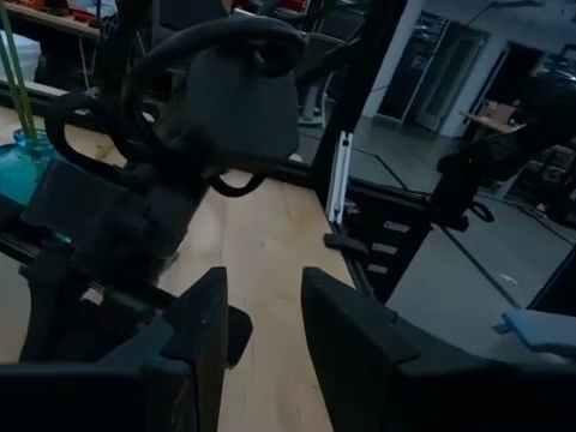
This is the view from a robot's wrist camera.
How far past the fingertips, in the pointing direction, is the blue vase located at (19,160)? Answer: 0.192 m.
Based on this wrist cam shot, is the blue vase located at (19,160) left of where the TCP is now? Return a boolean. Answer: True
